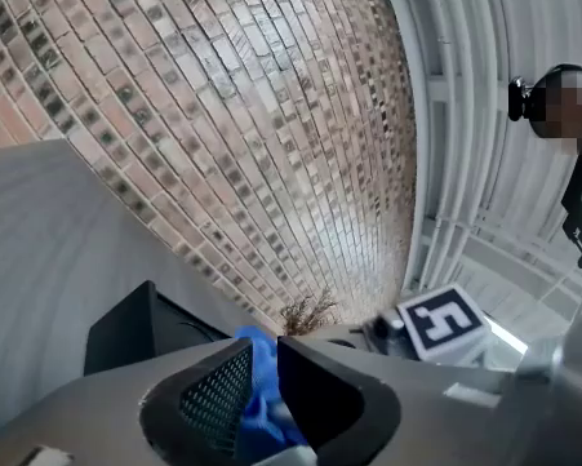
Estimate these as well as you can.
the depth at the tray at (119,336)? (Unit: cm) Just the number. 8.8
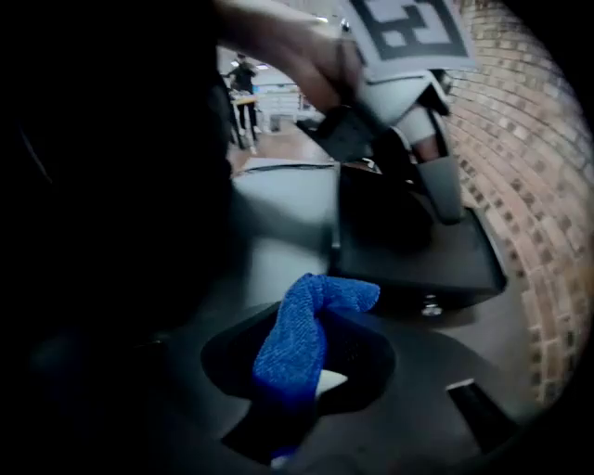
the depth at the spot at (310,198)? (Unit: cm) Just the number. 24.7
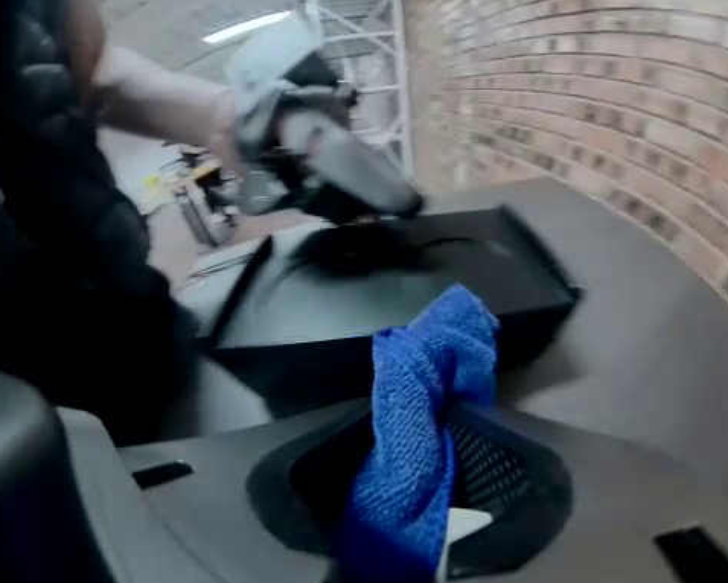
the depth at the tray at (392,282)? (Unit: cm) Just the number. 15.2
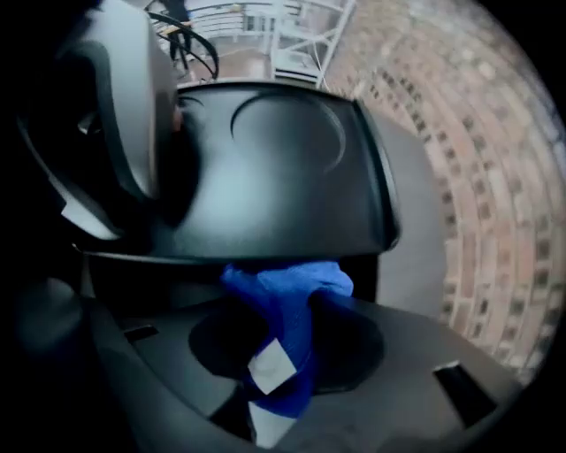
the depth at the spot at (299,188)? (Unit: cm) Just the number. 7.1
